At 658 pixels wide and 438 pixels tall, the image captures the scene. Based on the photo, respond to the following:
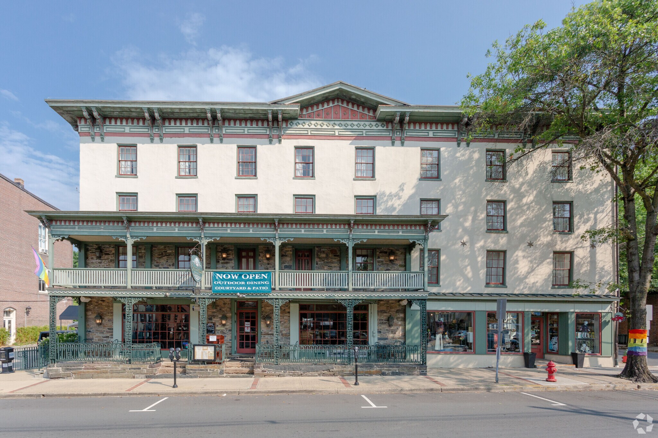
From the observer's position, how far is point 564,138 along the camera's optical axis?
20.2 meters

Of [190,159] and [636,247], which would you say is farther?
[190,159]

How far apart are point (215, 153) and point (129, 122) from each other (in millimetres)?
4581

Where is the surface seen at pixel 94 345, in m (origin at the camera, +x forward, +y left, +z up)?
(16.41, 9.91, -5.35)

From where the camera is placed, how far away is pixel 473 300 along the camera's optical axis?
62.3 ft

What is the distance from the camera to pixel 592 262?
783 inches

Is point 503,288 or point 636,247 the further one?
point 503,288

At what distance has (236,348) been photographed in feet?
61.9

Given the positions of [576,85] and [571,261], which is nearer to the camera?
[576,85]

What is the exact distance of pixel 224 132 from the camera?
19.7 meters

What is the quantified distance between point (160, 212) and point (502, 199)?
654 inches

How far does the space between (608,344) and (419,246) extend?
10.4 m

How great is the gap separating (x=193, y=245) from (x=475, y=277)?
14199mm

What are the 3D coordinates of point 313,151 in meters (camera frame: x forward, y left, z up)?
(19.94, 0.80, 3.45)

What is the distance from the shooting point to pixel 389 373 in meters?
16.5

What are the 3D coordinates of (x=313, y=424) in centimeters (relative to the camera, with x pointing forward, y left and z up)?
(998, 41, -529)

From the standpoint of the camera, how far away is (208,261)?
1917cm

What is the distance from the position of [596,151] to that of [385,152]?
354 inches

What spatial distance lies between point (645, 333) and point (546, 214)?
673cm

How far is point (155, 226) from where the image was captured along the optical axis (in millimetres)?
17016

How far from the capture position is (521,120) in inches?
730
